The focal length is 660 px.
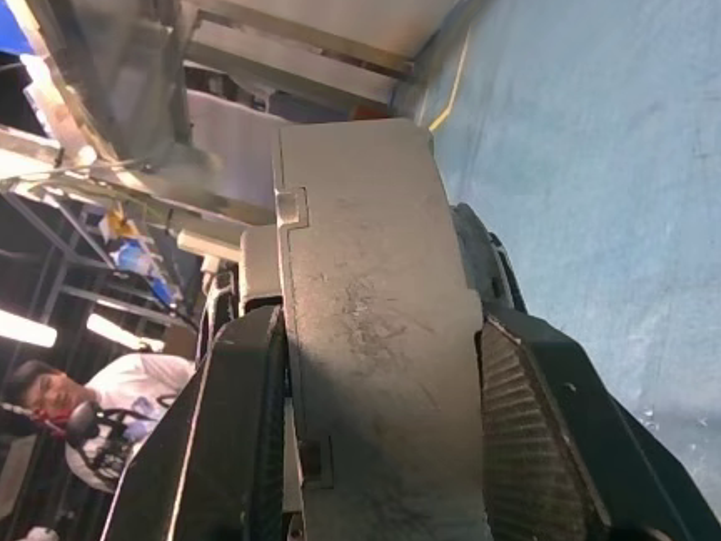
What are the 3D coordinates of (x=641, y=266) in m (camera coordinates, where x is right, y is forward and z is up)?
(0.118, 0.288, 0.002)

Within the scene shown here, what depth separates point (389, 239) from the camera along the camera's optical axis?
9.7 cm

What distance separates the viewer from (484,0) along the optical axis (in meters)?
0.71

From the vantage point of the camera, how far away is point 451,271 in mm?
95

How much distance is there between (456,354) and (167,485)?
0.138 ft

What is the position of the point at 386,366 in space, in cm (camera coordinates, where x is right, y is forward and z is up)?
(0.3, 8.9, -1.3)

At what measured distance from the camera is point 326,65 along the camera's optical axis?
38.47 inches

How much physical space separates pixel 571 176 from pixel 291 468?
1.054ft

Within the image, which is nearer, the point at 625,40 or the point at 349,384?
the point at 349,384

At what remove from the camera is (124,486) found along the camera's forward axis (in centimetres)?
6.5

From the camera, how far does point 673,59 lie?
1.014 ft

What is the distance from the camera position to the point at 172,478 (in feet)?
0.21

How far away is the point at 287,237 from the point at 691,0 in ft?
0.95

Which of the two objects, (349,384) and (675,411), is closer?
(349,384)

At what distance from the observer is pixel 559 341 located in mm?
81

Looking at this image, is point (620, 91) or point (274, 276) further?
point (620, 91)

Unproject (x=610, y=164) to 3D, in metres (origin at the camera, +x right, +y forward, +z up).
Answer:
(0.123, 0.337, 0.053)

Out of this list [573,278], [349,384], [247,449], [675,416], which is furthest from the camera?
[573,278]

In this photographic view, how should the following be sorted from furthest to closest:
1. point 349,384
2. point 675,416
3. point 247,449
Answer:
point 675,416, point 349,384, point 247,449

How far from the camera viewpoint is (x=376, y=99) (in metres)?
1.02

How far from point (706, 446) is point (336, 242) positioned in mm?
184
